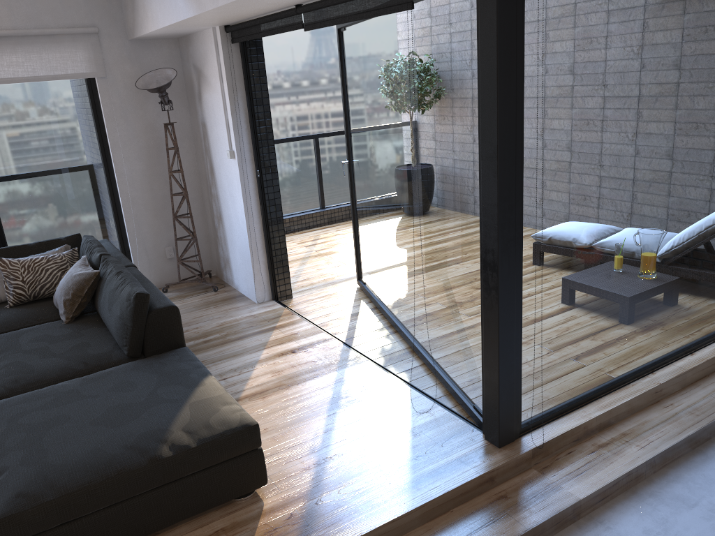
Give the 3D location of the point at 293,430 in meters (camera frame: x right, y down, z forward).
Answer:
(-0.32, 0.77, 3.11)

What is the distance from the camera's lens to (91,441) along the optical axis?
245cm

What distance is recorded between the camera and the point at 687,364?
11.3 ft

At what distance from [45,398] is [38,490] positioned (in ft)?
2.44

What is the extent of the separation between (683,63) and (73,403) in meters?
3.25

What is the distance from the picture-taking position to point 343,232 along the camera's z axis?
6988mm

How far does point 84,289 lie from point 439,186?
7.40 ft

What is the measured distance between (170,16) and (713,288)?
3646 millimetres

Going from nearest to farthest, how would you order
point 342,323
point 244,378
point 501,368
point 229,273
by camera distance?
point 501,368 < point 244,378 < point 342,323 < point 229,273

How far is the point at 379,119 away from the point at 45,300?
255 cm

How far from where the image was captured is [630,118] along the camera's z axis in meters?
2.84

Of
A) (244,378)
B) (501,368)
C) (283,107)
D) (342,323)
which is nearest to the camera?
(501,368)

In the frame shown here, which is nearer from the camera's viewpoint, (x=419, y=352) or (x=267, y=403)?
(x=267, y=403)

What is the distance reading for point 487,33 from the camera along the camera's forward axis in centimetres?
231

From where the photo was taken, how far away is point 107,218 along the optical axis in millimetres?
5187

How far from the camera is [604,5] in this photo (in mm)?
2583

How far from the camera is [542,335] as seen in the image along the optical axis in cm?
287

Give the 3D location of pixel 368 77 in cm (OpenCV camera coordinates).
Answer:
(7, -131, 404)

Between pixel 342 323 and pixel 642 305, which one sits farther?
pixel 342 323

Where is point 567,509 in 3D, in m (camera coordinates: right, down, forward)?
(0.87, 0.97, 2.58)

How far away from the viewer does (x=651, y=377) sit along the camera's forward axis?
3342mm

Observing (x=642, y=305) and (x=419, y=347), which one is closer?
(x=642, y=305)

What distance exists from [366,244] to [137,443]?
2.69m
